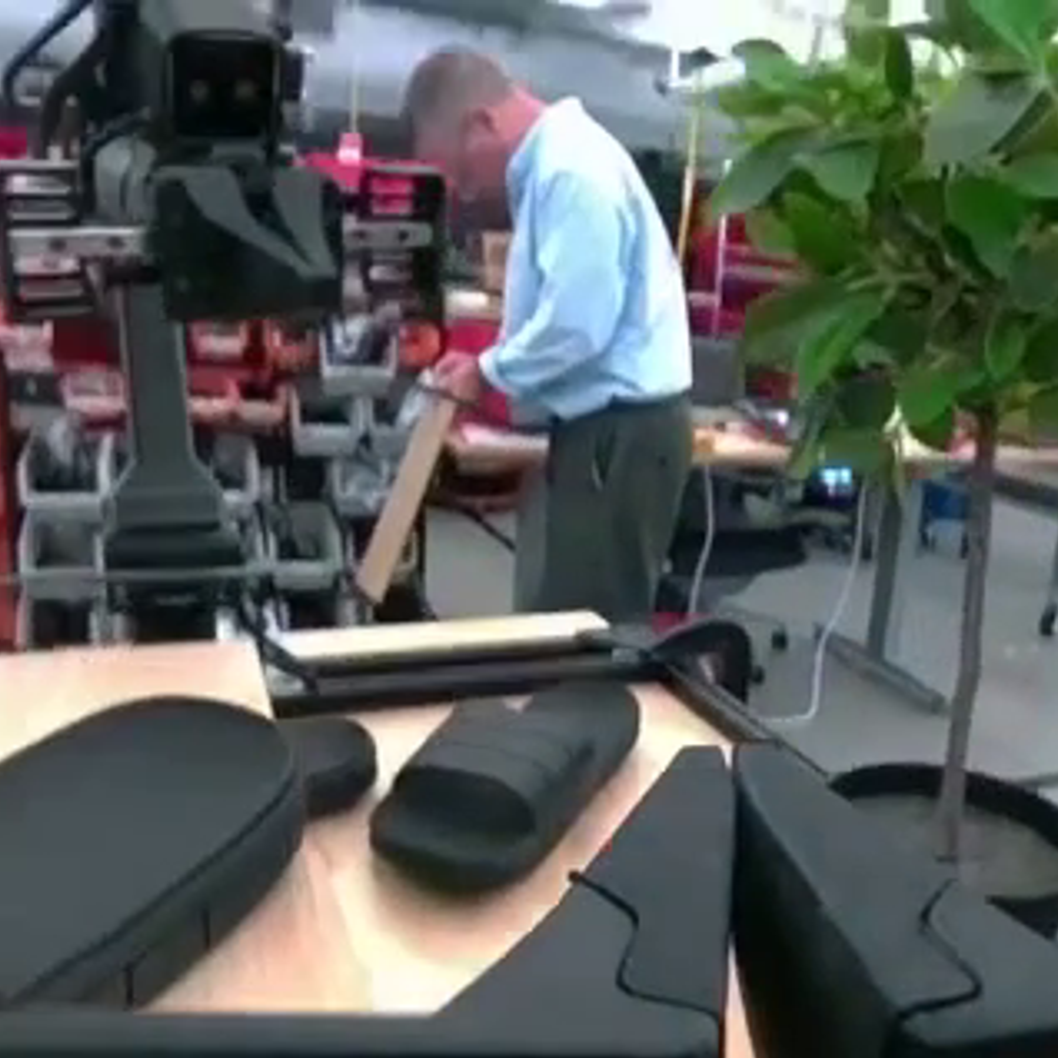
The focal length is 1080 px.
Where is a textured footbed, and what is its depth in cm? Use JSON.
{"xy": [497, 783], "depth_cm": 57.1}
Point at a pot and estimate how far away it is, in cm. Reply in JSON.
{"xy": [1029, 870], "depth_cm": 44.3}
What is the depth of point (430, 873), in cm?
55.1
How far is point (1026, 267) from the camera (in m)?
0.33
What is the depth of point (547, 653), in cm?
86.4
